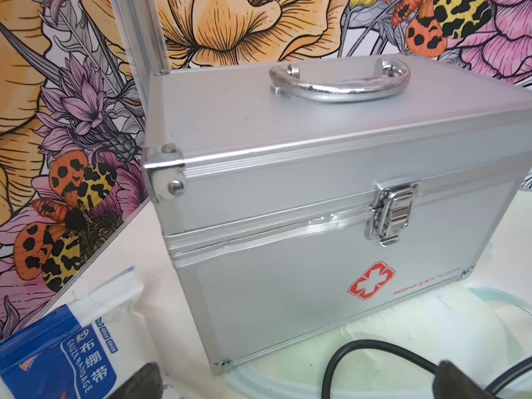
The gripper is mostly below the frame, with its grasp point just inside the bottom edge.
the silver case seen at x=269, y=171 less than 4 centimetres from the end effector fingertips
no
